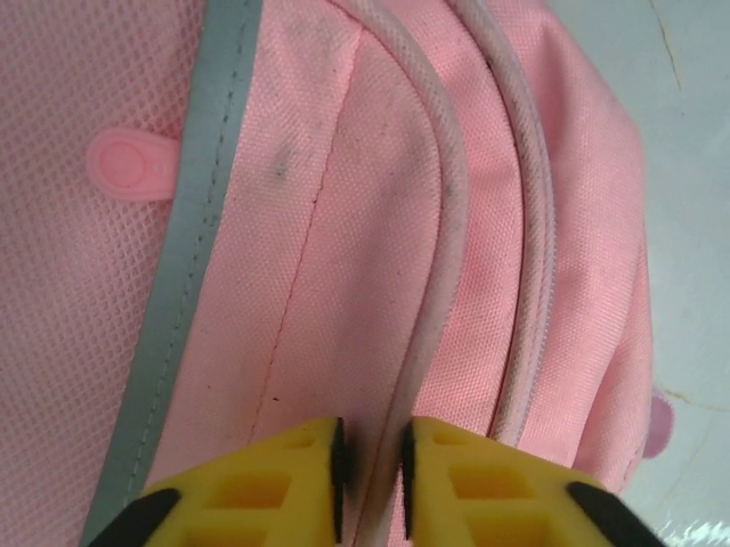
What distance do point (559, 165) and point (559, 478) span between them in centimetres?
7.3

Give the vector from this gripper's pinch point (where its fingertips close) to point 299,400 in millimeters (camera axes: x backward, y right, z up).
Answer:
(-5, -16, 6)

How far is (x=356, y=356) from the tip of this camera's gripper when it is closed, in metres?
0.017

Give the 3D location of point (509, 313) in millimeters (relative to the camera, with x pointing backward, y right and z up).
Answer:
(-98, 31, -9)

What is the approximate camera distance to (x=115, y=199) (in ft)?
0.287

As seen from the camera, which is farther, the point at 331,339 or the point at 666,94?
the point at 666,94

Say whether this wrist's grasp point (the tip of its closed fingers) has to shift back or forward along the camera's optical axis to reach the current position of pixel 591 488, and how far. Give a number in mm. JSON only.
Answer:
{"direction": "back", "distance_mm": 31}

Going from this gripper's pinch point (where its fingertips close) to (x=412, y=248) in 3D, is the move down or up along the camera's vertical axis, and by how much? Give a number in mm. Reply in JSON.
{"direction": "up", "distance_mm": 39}

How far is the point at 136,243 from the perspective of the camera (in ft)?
0.296

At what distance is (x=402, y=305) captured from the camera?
0.089 m

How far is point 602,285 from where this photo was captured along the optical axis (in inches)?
4.44

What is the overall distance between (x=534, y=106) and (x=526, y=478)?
7.2 centimetres

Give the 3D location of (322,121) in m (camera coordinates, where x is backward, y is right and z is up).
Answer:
(-0.090, -0.009, 0.030)

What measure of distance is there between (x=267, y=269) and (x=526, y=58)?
0.079 metres

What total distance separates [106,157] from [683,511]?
0.290 meters

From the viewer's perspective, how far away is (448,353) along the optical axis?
99mm

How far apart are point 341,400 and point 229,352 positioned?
0.085ft

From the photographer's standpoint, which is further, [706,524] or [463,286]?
[706,524]

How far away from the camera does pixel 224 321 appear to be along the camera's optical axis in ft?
0.309

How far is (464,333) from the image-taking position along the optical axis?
0.098 metres

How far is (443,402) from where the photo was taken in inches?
3.88

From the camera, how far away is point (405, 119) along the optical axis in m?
0.088

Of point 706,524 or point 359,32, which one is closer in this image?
point 359,32

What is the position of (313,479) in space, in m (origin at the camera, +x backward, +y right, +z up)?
(-0.066, -0.008, -0.031)

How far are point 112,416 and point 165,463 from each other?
0.016 meters
